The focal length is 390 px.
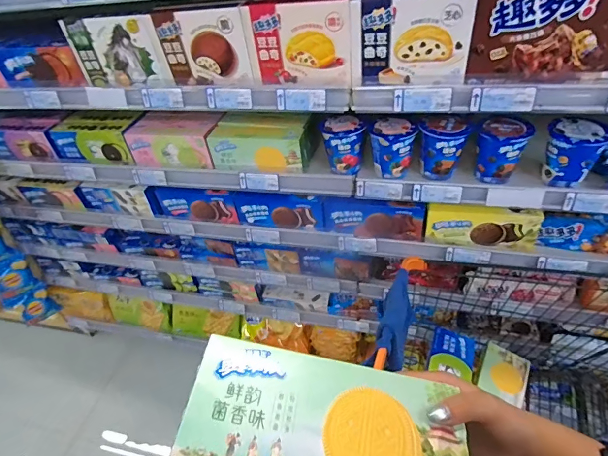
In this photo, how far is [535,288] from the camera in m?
0.94

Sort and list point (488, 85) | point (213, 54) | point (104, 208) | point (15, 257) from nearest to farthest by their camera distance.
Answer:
point (488, 85)
point (213, 54)
point (104, 208)
point (15, 257)

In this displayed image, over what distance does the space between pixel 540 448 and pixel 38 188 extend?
4.430 ft

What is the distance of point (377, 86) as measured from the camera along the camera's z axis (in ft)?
2.24

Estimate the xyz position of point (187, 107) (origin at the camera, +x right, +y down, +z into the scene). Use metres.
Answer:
(-0.239, -0.248, 0.793)

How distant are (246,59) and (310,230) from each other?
1.421 ft

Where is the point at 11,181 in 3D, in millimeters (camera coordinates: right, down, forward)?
(-909, -145, 1190)

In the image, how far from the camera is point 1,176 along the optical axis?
3.839 feet

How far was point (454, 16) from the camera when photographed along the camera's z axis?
1.947 feet

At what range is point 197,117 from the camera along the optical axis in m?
0.96

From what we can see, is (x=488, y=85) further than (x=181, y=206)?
No

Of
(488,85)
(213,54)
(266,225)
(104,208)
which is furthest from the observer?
(104,208)

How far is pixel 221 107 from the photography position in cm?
76.7

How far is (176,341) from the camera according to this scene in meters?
1.51

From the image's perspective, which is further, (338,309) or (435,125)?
(338,309)

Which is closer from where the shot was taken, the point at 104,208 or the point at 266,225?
the point at 266,225

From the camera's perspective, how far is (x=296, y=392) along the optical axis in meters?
0.30

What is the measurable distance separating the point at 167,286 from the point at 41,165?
1.811 ft

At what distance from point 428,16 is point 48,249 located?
1.42 meters

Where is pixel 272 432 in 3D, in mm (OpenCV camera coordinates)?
(-23, 147, 281)

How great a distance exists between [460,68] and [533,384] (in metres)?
0.82

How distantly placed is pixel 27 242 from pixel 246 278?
0.87m

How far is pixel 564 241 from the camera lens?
86.1cm
